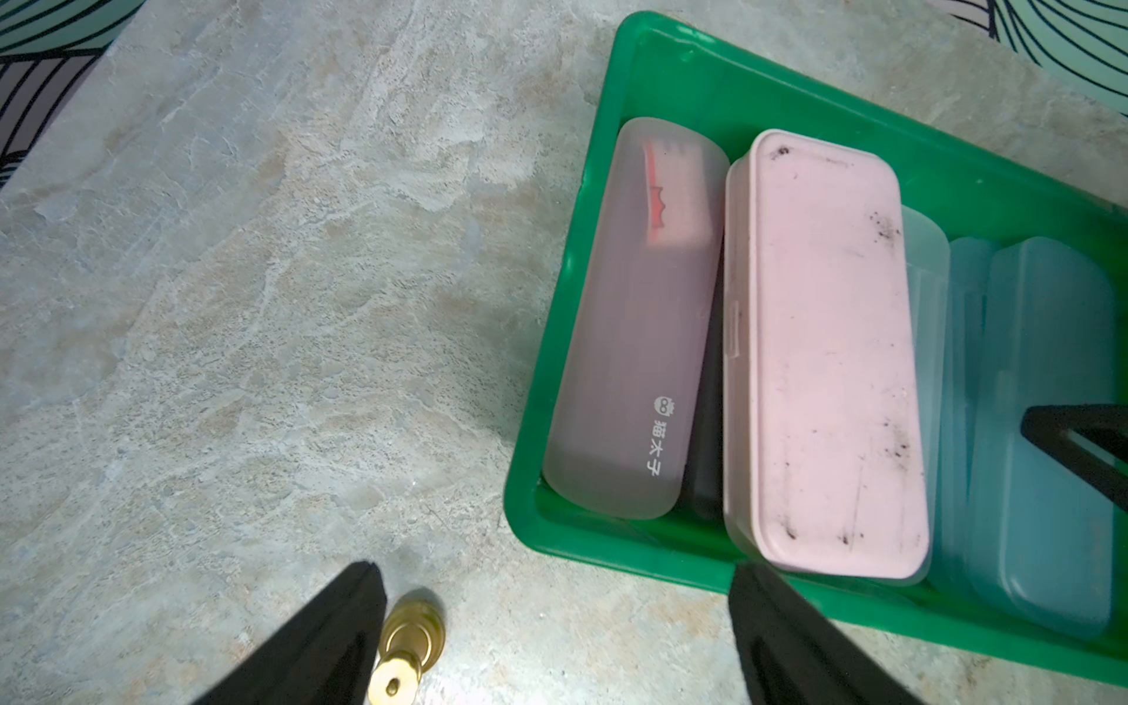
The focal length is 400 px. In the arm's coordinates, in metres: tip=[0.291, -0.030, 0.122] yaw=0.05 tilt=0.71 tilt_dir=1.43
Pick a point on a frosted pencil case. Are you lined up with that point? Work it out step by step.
Frosted pencil case: at (629, 329)
Spot straight below the gripper: (534, 534)
Offset right in the picture ≈ 0.052 m
Offset up in the picture ≈ 0.087 m
Picture right, in the arm's axes = (cos(yaw), sin(yaw)) = (cos(0.05), sin(0.05)) = (0.999, 0.050)
Picture up, in the arm's axes = (-sin(yaw), cos(yaw)) = (-0.050, 0.999)
Move = offset right * picture right + offset up * picture up = 0.052 * (0.999, 0.050) + 0.087 * (-0.050, 0.999) = (0.048, 0.090) m
New position = tip + move = (0.291, -0.030) + (0.048, 0.090) = (0.339, 0.060) m
Length of the move = sqrt(0.048^2 + 0.090^2) = 0.102 m
Lined up (within 0.02 m)? 0.102 >= 0.02, so no
